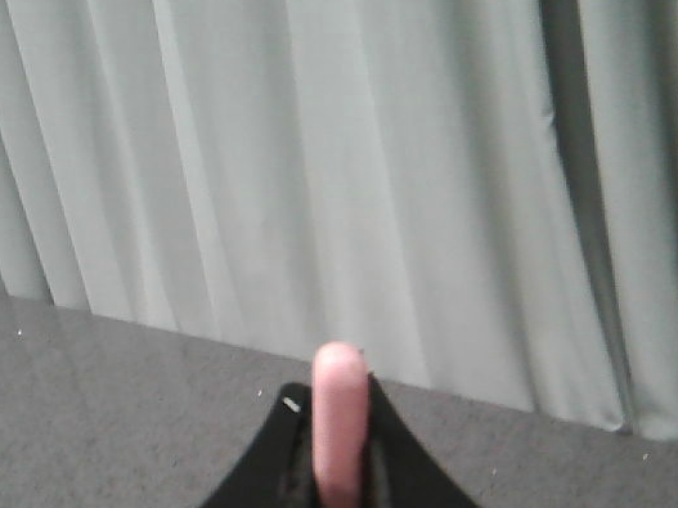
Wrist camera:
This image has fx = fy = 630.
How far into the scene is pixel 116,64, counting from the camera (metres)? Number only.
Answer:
0.792
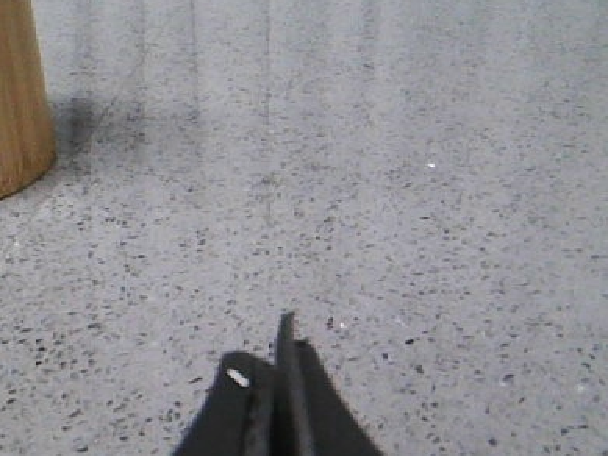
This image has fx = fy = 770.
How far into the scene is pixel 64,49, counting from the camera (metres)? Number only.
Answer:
0.428
